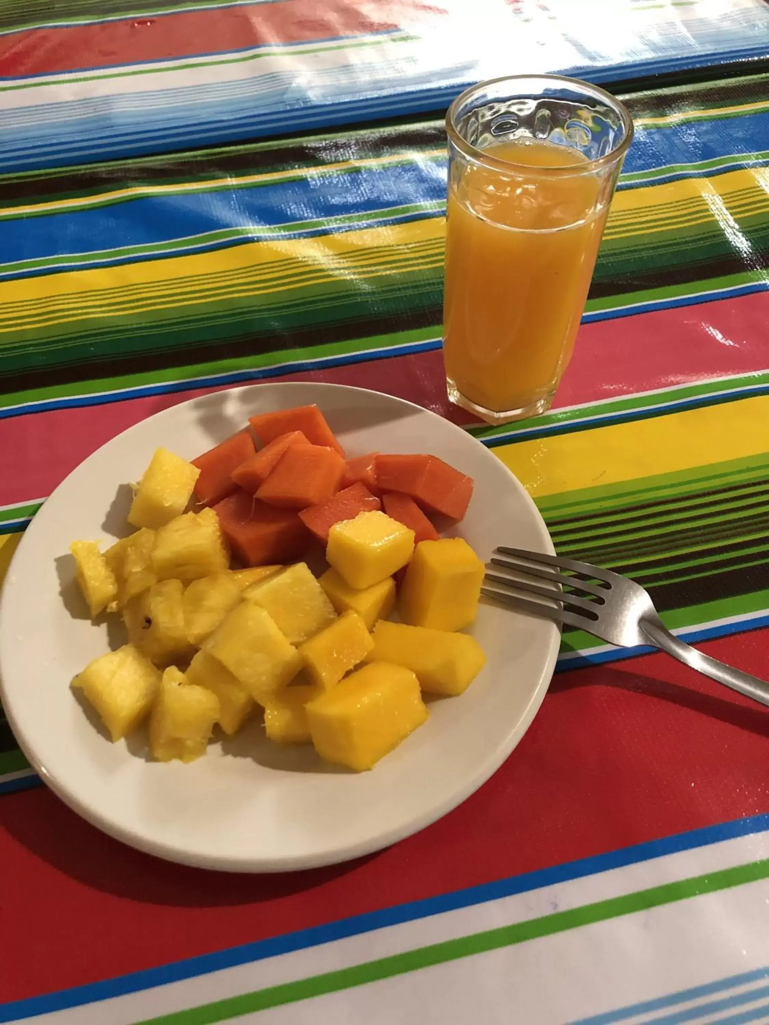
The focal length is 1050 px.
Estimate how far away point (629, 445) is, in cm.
43.6
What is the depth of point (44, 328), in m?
0.486
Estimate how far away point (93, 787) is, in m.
0.312
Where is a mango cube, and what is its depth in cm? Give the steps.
Pixel: (366, 715)
Edges: (315, 748), (418, 682)
Apparent size = sqrt((418 - 315)^2 + (748 - 682)^2) = 122 px
True size: about 3.8 cm
Distance from the camera = focal length * true size / apparent size = 1050 * 3.8 / 122 = 32.7 cm
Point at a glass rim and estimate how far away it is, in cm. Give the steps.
Pixel: (540, 170)
Edges: (446, 125), (633, 131)
Apparent size = sqrt((633 - 446)^2 + (131 - 125)^2) = 187 px
True size: about 6.7 cm
Distance from the camera = focal length * true size / apparent size = 1050 * 6.7 / 187 = 37.6 cm
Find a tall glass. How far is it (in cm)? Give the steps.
Pixel: (523, 235)
Edges: (492, 422), (551, 75)
Apparent size = sqrt((551 - 492)^2 + (422 - 75)^2) = 352 px
True size: about 13.7 cm
Distance from the camera = focal length * true size / apparent size = 1050 * 13.7 / 352 = 40.9 cm
